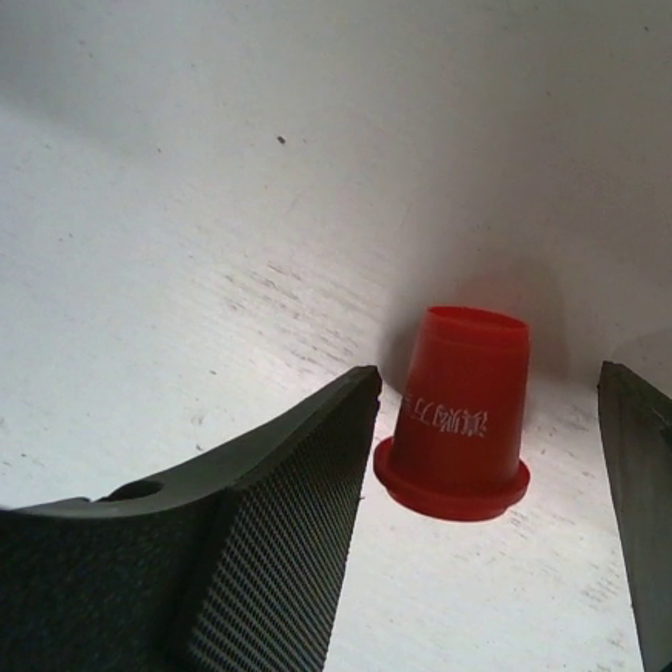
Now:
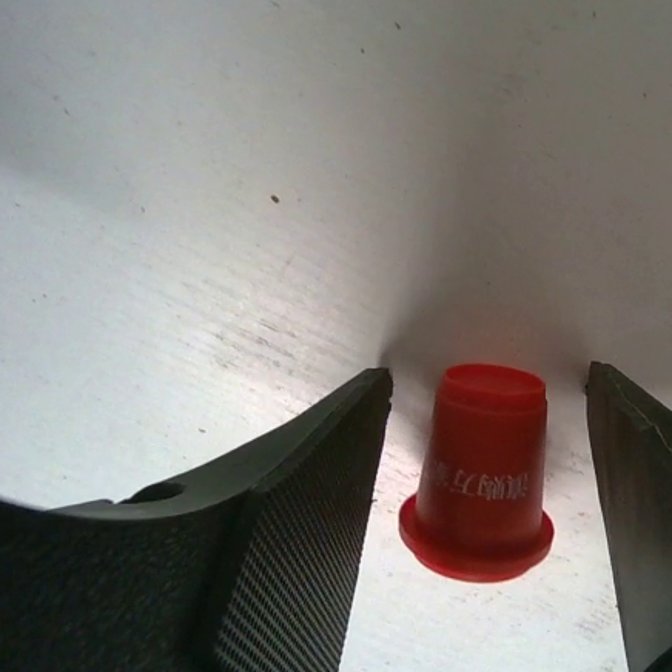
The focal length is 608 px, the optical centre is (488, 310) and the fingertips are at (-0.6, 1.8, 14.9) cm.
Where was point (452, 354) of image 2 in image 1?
[453, 302]
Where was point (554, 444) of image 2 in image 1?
[555, 398]
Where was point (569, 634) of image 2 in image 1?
[574, 602]
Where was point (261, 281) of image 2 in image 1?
[268, 222]
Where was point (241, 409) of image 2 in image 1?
[249, 352]
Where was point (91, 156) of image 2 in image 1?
[113, 98]
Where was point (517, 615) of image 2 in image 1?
[520, 578]
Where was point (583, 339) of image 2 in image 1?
[583, 291]
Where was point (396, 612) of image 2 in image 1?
[398, 566]
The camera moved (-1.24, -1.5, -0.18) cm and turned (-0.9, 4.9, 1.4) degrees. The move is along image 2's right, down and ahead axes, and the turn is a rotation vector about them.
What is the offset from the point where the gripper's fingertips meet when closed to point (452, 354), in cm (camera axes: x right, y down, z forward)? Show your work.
Same point in image 1: (453, 302)
Lens distortion: small
Without the rotation = (453, 302) rotated by (0.9, -4.9, -1.4) degrees = (400, 294)
Disparity in y = 294 - 354 = -60 px
Pixels from centre = 294 - 310 = -16 px
Depth = (focal length * move down - pixels from centre * move ahead) / disparity = (608 * (-1.5) - (-16) * (-0.18)) / (-60) = (-912 - 2.88) / (-60) = -914.88 / (-60) = 15.2 cm
Right of the camera = (x - centre x) * depth / focal length = (452 - 488) * 15.2 / 608 = -0.9 cm
Down from the camera = (y - centre y) * depth / focal length = (354 - 310) * 15.2 / 608 = 1.1 cm
From the fingertips = (right, down, depth) - fingertips = (-0.9, 1.1, 15.2) - (-0.6, 1.8, 14.9) = (-0.3, -0.7, 0.3) cm
Would the fingertips close on that exact spot? maybe
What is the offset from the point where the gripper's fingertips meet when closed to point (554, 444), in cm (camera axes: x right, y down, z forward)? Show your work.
Same point in image 1: (555, 398)
Lens distortion: small
Without the rotation = (555, 398) rotated by (0.9, -4.9, -1.4) degrees = (505, 387)
Disparity in y = 387 - 444 = -57 px
Pixels from centre = 387 - 310 = 77 px
Depth = (focal length * move down - pixels from centre * move ahead) / disparity = (608 * (-1.5) - 77 * (-0.18)) / (-57) = (-912 - (-13.86)) / (-57) = -898.14 / (-57) = 15.8 cm
Right of the camera = (x - centre x) * depth / focal length = (554 - 488) * 15.8 / 608 = 1.7 cm
Down from the camera = (y - centre y) * depth / focal length = (444 - 310) * 15.8 / 608 = 3.5 cm
From the fingertips = (right, down, depth) - fingertips = (1.7, 3.5, 15.8) - (-0.6, 1.8, 14.9) = (2.3, 1.7, 0.9) cm
Would the fingertips close on that exact spot? maybe
